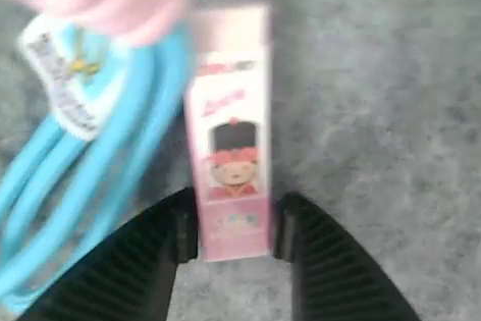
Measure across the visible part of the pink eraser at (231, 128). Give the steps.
Actual size ≈ 1.9 cm
Edges: (188, 128), (269, 128)
Size in pixels = 269 − 188 = 81 px
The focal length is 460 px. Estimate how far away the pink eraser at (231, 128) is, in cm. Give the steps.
Distance = focal length × actual size ÷ size in pixels = 460 × 1.9 ÷ 81 = 10.8 cm
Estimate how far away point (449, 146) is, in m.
0.12
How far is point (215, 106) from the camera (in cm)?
10.0
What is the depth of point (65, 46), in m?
0.10
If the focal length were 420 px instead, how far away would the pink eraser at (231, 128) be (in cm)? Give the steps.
Distance = focal length × actual size ÷ size in pixels = 420 × 1.9 ÷ 81 = 9.9 cm
